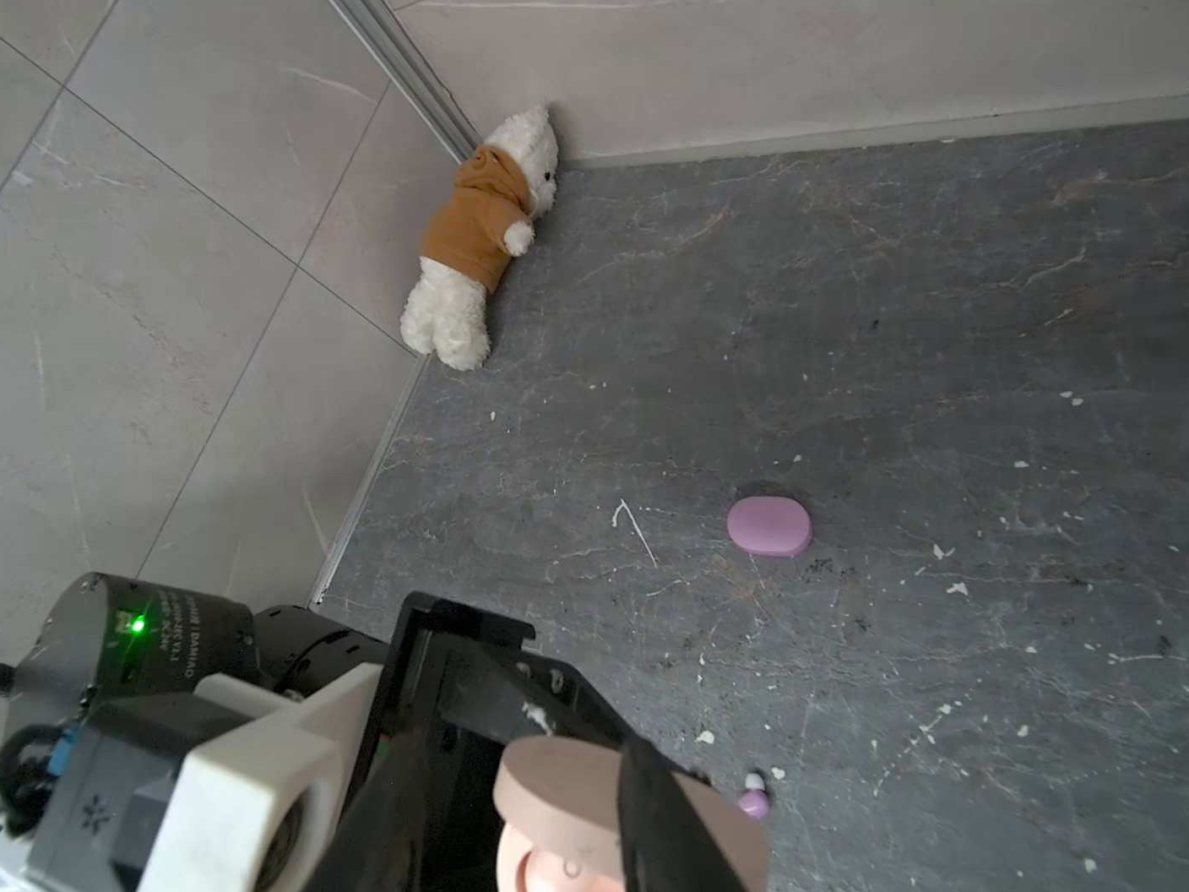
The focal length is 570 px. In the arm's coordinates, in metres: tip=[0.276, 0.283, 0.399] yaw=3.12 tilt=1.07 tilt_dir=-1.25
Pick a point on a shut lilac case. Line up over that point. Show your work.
Shut lilac case: pixel (771, 528)
Going straight down, the gripper lands at: (828, 777)
Error right in the picture ≈ 0.000 m
Error up in the picture ≈ 0.155 m
Picture right, in the arm's axes = (cos(yaw), sin(yaw)) = (cos(3.12), sin(3.12)) = (-1.000, 0.022)
Picture up, in the arm's axes = (-sin(yaw), cos(yaw)) = (-0.022, -1.000)
Move = error right * picture right + error up * picture up = 0.000 * (-1.000, 0.022) + 0.155 * (-0.022, -1.000) = (-0.003, -0.155) m
New position = tip + move = (0.276, 0.283) + (-0.003, -0.155) = (0.273, 0.128) m
Length of the move = sqrt((-0.003)^2 + (-0.155)^2) = 0.155 m
Lined up before the move (within 0.02 m)? 0.155 >= 0.02, so no
